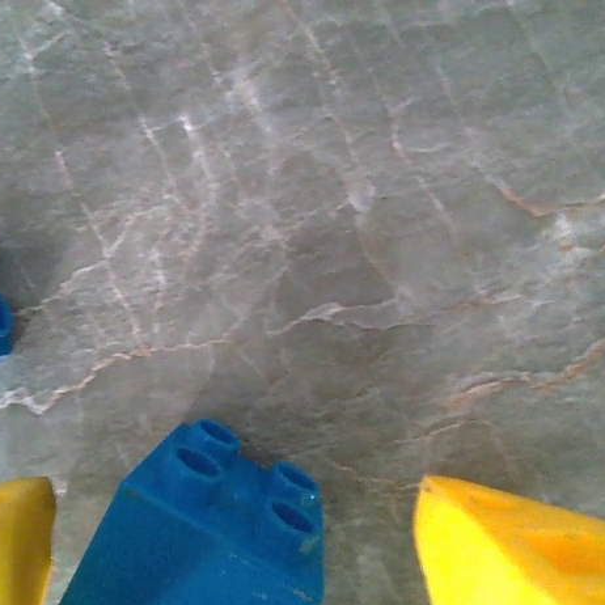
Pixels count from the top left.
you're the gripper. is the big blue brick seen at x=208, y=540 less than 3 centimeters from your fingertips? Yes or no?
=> yes
